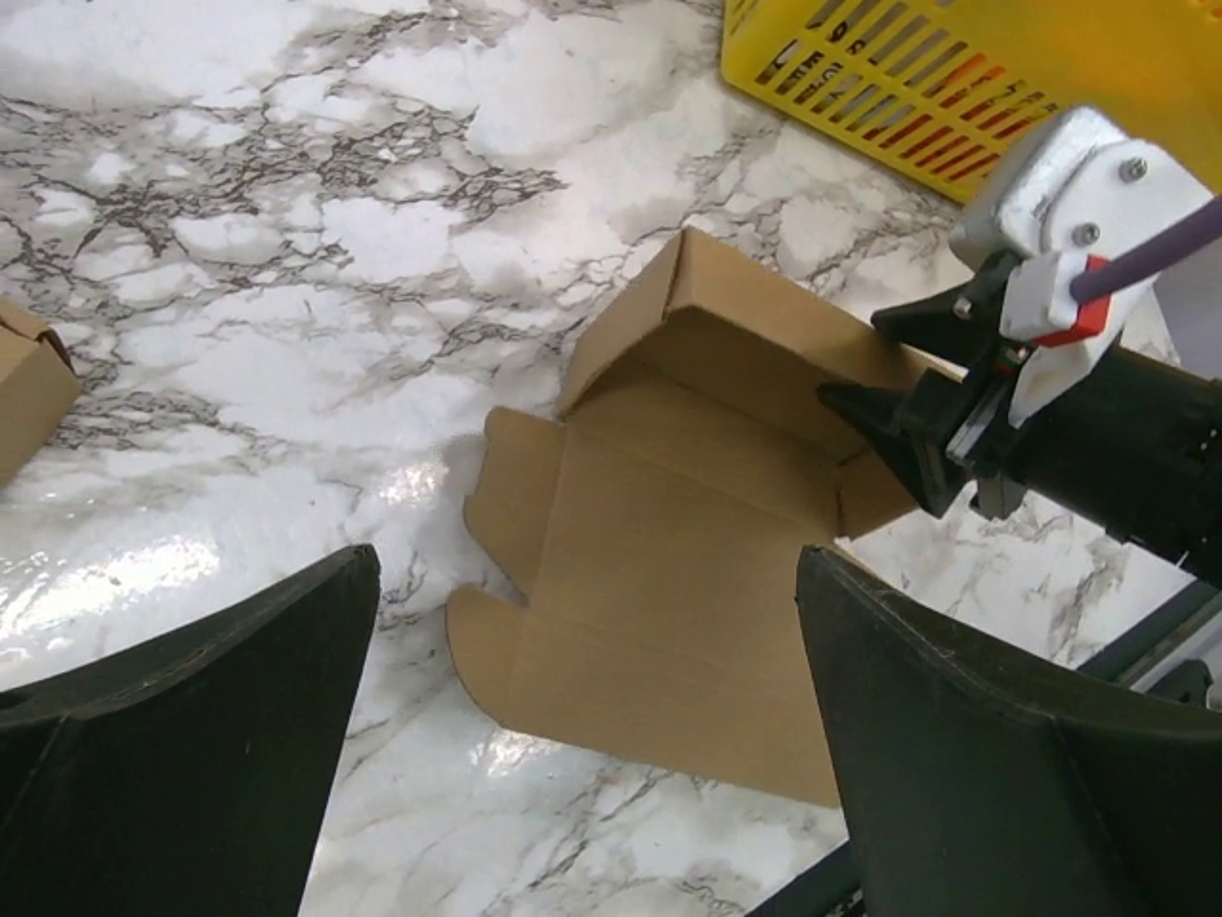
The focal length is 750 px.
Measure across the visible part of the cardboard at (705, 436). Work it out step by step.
Real size ≈ 22.3 cm
Edges: (624, 757), (750, 263)
Size in the image = √((750 − 624)² + (757 − 263)²) = 510 px
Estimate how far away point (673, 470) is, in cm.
38.5
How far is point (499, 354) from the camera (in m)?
0.356
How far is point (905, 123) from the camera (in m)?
0.457
